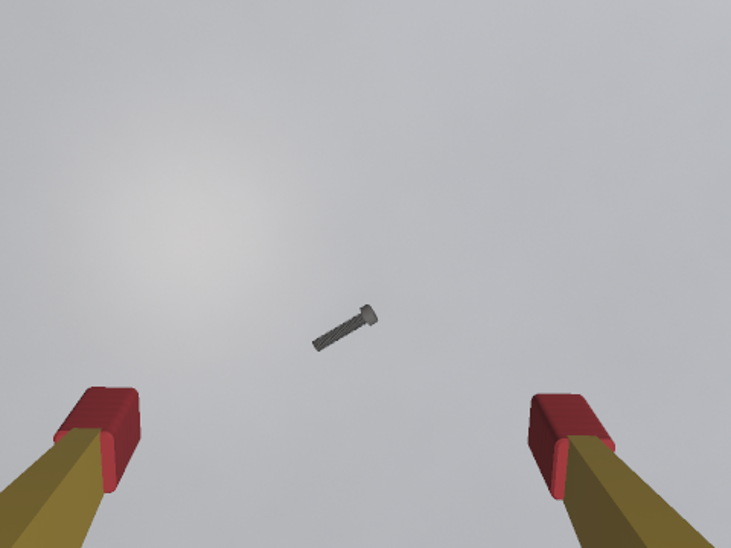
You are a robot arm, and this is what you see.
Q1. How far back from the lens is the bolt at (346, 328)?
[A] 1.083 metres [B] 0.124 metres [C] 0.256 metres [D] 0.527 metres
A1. C

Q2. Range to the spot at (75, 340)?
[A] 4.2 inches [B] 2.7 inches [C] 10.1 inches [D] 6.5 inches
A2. C

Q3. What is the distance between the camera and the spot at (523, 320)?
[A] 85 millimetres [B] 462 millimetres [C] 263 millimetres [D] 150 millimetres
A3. C

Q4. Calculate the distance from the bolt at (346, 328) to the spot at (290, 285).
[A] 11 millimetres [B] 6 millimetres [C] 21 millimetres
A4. C

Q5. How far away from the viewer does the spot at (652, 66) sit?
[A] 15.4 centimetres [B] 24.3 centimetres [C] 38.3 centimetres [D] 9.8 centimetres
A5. B

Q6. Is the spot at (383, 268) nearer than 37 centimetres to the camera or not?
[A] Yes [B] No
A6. A

